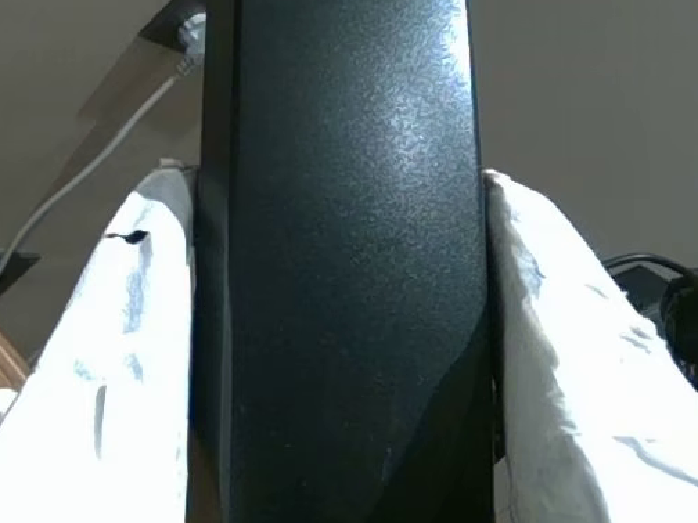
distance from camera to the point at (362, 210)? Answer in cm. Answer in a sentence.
The distance between the lens and the point at (362, 210) is 10.5 cm.
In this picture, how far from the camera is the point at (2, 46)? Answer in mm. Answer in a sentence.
Seen from the camera, the point at (2, 46) lies at a depth of 642 mm.
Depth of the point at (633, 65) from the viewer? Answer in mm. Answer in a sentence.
The distance between the lens and the point at (633, 65) is 903 mm.
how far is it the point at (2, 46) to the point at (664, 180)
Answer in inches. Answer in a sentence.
In the real scene, the point at (2, 46) and the point at (664, 180) are separated by 23.7 in, point to point.
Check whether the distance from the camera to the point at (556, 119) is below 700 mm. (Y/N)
N
